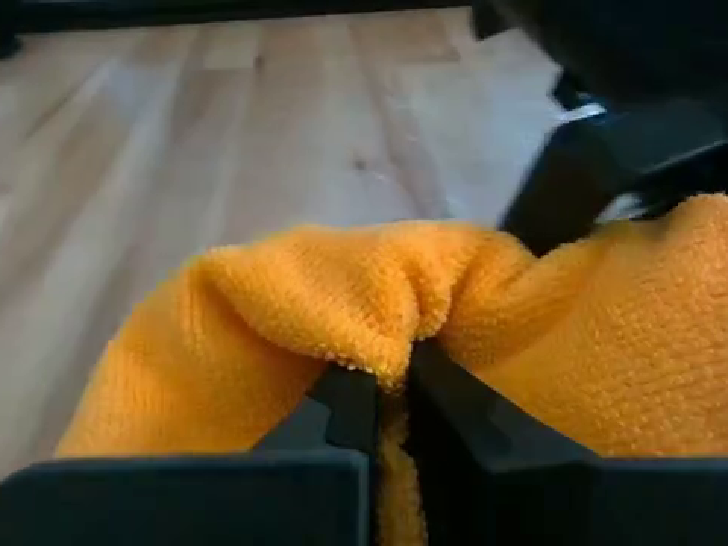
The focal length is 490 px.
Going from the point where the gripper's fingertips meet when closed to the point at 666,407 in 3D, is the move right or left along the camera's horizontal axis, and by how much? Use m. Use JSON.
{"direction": "right", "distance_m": 0.041}

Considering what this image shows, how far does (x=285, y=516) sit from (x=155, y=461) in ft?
0.034

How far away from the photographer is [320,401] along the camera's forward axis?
72 millimetres

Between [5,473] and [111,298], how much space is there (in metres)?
0.056

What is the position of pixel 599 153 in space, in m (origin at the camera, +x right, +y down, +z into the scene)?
(0.049, -0.025, 0.102)

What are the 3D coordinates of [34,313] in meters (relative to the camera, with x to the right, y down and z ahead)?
(-0.102, 0.012, 0.147)

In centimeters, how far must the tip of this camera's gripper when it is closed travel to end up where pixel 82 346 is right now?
9.3

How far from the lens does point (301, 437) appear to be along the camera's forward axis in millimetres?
62

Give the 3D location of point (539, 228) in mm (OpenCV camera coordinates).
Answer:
(41, -11, 117)

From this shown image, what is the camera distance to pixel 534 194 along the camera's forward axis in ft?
0.381

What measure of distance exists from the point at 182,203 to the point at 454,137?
118mm

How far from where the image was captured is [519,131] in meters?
0.220

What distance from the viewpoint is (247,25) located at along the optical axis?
0.326m

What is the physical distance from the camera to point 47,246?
0.553 feet

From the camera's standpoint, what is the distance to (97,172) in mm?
202

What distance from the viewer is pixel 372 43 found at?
0.972 feet

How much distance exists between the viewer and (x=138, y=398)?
0.320 feet

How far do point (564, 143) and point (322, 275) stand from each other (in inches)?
2.34

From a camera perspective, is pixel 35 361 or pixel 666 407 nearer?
pixel 666 407

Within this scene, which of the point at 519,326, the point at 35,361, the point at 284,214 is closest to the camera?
the point at 519,326

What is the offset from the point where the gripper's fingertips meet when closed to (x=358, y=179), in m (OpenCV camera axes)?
(-0.010, -0.055, 0.084)

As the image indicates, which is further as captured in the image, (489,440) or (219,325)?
(219,325)

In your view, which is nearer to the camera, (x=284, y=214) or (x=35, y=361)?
(x=35, y=361)

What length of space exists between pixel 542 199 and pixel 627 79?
0.142ft

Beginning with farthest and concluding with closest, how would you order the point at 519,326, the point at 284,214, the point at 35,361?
the point at 284,214 > the point at 35,361 > the point at 519,326

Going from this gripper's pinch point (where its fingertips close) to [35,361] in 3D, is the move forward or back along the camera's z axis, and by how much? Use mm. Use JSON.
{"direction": "forward", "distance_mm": 25}

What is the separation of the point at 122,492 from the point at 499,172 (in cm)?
18.6
